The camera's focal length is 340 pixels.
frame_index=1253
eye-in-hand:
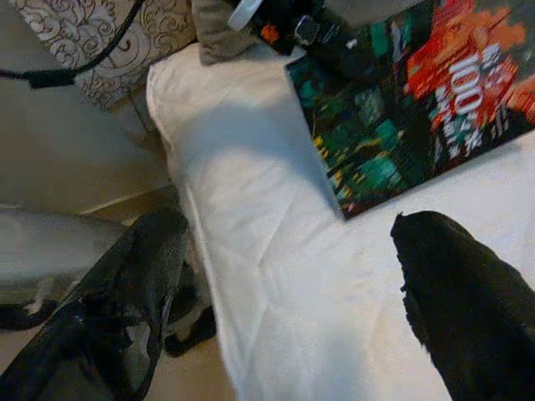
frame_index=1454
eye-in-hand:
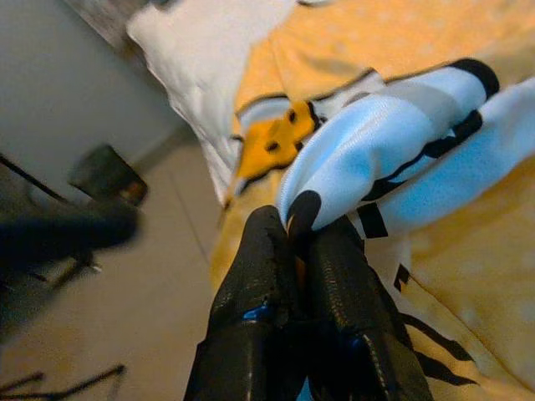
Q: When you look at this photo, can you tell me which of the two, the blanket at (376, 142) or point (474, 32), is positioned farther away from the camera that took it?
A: point (474, 32)
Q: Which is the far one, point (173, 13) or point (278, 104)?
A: point (173, 13)
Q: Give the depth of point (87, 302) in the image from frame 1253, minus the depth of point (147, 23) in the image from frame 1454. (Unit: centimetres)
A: -91.0cm
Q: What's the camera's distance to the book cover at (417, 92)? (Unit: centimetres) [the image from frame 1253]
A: 25.9cm
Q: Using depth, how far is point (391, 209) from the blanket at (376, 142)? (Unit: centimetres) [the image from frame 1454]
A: 3.4cm
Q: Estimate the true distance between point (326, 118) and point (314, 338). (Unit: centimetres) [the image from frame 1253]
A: 16.5cm
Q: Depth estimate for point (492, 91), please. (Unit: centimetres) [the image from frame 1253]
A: 25.9cm
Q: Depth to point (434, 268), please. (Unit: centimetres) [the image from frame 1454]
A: 15.0cm
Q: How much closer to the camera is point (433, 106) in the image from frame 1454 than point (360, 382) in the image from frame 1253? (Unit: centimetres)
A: 13.3cm
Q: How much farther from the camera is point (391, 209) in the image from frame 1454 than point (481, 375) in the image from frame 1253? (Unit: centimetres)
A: 4.5cm
